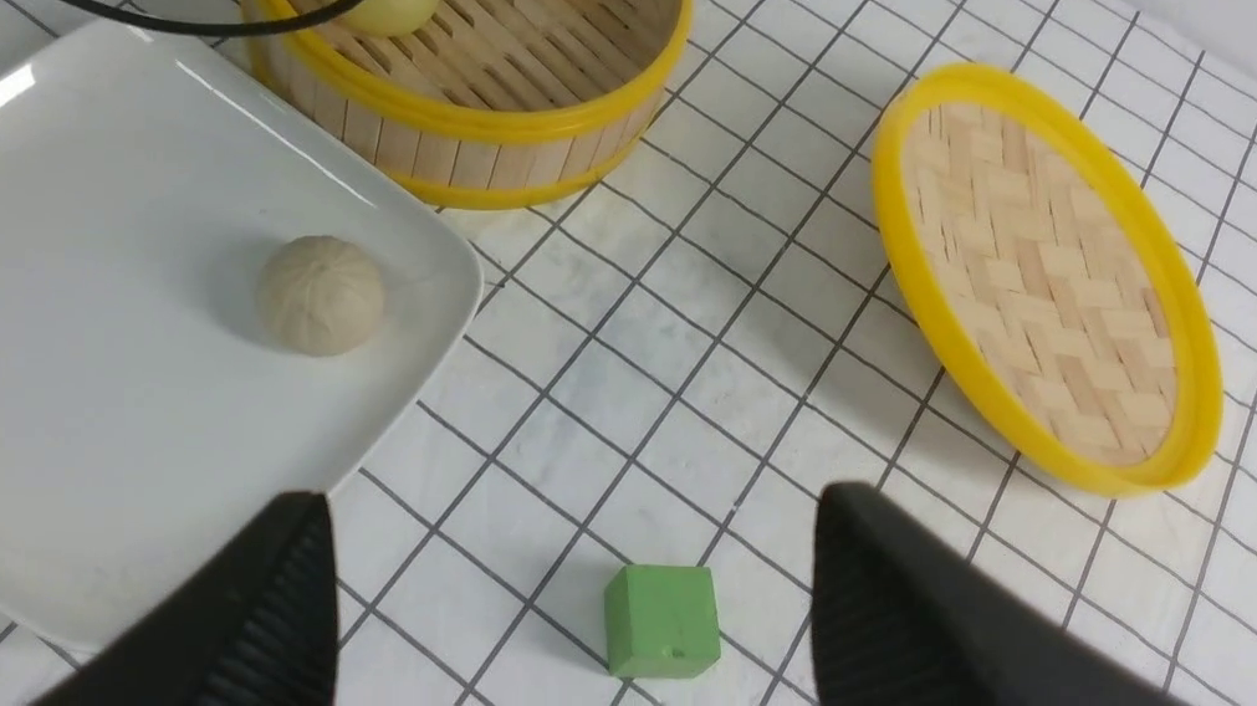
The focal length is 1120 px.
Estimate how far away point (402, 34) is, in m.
0.557
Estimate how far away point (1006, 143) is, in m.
0.596
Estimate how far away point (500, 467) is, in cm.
47.6
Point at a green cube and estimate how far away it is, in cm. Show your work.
Position in the image: (665, 645)
Edges: (606, 622), (716, 622)
Apparent span = 716 - 606 = 110 px
Actual span ≈ 4.3 cm
Depth = focal length · actual span / apparent span = 1120 · 4.3 / 110 = 43.8 cm
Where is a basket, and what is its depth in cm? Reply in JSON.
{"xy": [494, 107], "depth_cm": 54.9}
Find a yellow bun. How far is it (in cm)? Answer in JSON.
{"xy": [394, 11], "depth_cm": 54.3}
